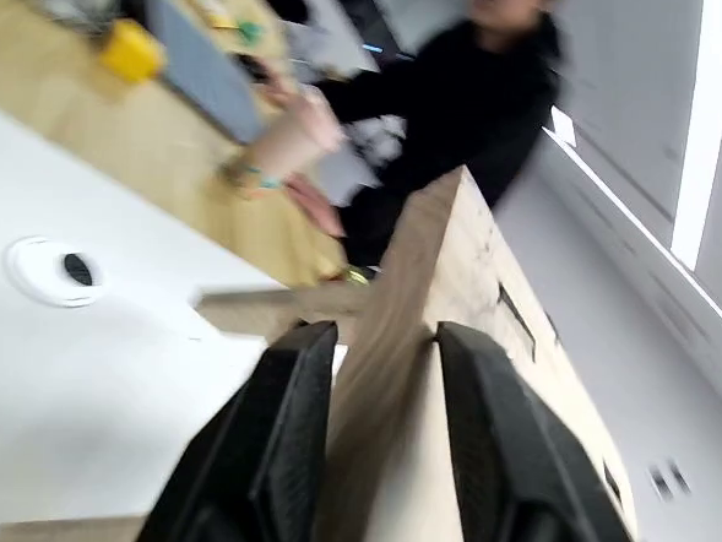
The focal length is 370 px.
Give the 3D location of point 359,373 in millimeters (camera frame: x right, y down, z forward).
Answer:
(0, 28, 98)

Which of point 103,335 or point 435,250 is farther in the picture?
point 103,335

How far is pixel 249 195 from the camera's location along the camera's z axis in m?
0.636

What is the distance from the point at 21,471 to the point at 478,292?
0.907ft

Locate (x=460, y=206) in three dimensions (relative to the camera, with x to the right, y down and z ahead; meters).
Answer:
(0.041, -0.026, 0.153)

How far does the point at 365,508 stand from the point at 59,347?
0.961 ft

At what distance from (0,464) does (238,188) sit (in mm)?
481

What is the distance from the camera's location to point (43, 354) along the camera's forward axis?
0.851ft

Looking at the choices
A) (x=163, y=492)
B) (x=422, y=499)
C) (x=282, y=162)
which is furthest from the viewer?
(x=282, y=162)

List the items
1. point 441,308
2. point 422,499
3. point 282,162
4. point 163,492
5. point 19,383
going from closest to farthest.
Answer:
point 163,492 < point 422,499 < point 441,308 < point 19,383 < point 282,162

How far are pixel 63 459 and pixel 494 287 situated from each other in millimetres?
282

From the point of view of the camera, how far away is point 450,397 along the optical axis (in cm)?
7.8

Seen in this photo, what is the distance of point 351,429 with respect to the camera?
85 mm

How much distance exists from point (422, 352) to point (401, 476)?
0.101ft

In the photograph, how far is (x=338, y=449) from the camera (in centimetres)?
8.2

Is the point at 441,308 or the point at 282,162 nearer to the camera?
the point at 441,308

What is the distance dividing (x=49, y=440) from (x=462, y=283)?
0.274 m

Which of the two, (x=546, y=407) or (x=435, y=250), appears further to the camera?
(x=435, y=250)

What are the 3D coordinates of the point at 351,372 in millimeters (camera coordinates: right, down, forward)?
(-3, 28, 100)

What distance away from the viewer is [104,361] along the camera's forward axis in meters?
0.291

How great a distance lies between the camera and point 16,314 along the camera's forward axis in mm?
259

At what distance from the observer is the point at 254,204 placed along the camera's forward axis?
655 millimetres

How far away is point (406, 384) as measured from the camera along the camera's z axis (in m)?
0.090
